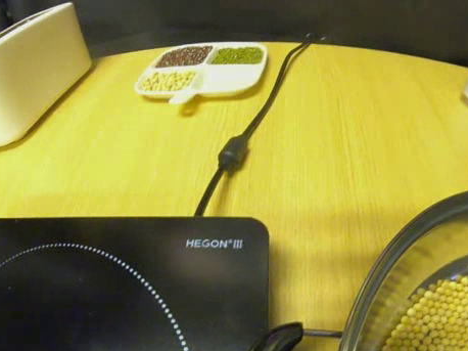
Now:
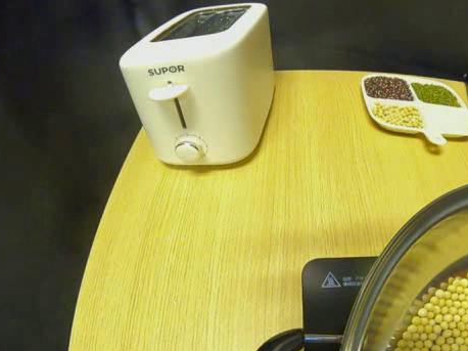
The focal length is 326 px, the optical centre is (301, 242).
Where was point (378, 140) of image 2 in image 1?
[133, 110]
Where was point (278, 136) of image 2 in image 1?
[57, 116]
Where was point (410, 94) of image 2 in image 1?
[202, 59]
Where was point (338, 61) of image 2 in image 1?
[164, 39]
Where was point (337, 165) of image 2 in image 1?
[78, 138]
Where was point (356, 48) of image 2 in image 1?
[176, 23]
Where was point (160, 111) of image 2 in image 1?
out of view
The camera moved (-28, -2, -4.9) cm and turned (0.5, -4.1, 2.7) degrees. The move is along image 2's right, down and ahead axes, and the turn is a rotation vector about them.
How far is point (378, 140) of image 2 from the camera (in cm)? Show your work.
Match in image 1: (133, 110)
Lens distortion: too large to triangulate
Depth by eye ~ 38.5 cm
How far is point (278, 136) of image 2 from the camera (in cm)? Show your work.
Match in image 1: (57, 116)
Lens distortion: too large to triangulate
Depth by eye ~ 38.9 cm
